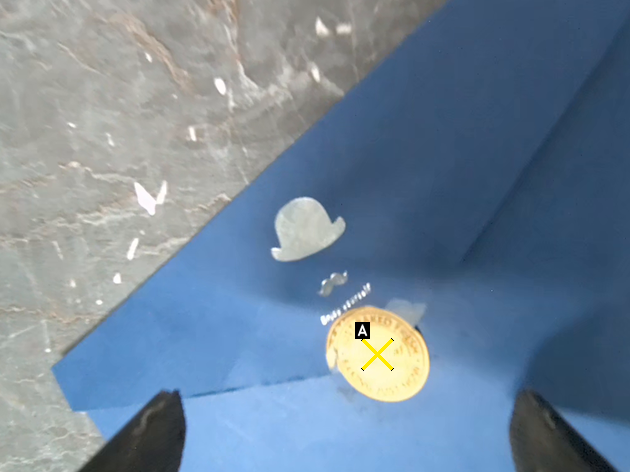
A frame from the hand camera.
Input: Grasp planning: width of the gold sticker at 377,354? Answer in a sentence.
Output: That'd be about 0.028 m.
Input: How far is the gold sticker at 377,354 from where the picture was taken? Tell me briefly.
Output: 0.112 m, roughly.
